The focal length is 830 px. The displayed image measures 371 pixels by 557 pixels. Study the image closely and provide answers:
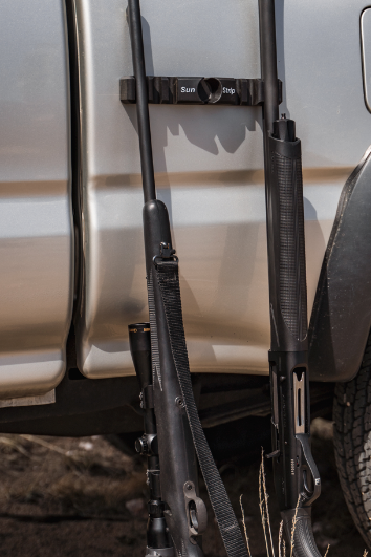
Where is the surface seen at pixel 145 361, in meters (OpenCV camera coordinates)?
(-0.08, 0.17, 1.68)

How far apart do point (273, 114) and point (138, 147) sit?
0.91 ft

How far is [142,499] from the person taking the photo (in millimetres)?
2914

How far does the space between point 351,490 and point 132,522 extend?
1048 millimetres

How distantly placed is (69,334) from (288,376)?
1.56 ft

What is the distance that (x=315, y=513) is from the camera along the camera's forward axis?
275 centimetres

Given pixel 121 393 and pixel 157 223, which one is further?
pixel 121 393

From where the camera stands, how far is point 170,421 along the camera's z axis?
1595mm

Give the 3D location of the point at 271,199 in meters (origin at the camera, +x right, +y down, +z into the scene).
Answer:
(0.18, -0.16, 1.69)

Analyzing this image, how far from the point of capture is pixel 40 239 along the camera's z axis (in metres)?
1.62

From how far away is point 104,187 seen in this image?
65.1 inches

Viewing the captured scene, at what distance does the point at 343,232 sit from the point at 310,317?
7.8 inches

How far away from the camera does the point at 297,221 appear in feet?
5.50

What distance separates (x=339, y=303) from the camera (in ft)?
5.91

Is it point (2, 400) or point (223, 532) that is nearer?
point (223, 532)

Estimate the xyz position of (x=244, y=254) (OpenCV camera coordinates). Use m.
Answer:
(0.13, -0.05, 1.76)

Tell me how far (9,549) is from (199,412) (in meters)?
0.99

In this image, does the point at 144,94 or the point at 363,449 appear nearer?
the point at 144,94

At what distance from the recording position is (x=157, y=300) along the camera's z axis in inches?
62.8

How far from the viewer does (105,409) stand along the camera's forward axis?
1.89 m

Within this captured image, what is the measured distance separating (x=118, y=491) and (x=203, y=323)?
4.69ft
